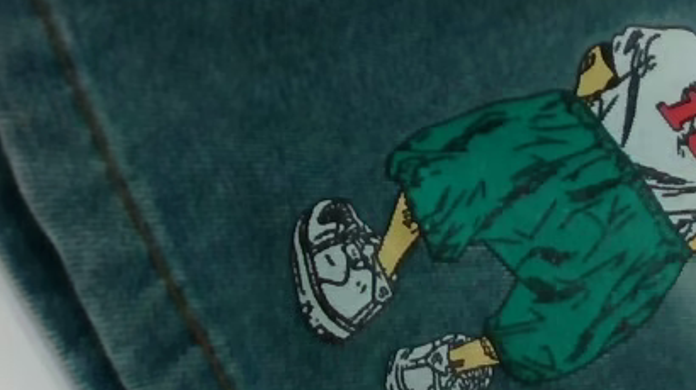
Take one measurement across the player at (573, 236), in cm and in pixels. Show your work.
Real size: about 5.9 cm
Edge pixels: (506, 100), (624, 337)
Size in pixels = sqrt((624 - 506)^2 + (337 - 100)^2) = 265 px
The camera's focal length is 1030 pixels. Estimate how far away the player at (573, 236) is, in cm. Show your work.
Distance from the camera = focal length * real size / size in pixels = 1030 * 5.9 / 265 = 22.9 cm
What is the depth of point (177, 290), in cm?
18.4
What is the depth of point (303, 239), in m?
0.20
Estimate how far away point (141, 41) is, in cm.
18.5
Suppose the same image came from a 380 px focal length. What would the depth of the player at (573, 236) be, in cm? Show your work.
Distance from the camera = focal length * real size / size in pixels = 380 * 5.9 / 265 = 8.5 cm
